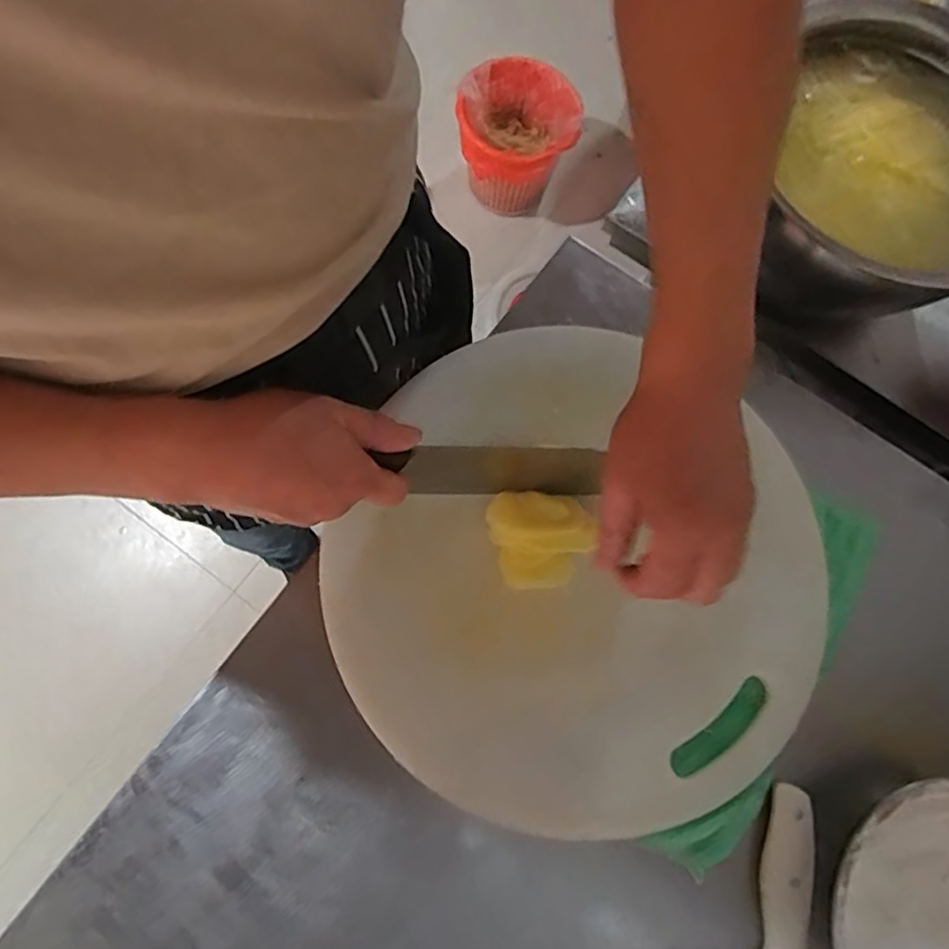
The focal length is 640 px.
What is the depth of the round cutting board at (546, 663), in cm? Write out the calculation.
Edge pixels: (575, 327), (575, 842)
Actual size ≈ 37.9 cm
Size in pixels = 842 - 327 = 515 px
Distance = focal length * actual size / size in pixels = 640 * 37.9 / 515 = 47.1 cm
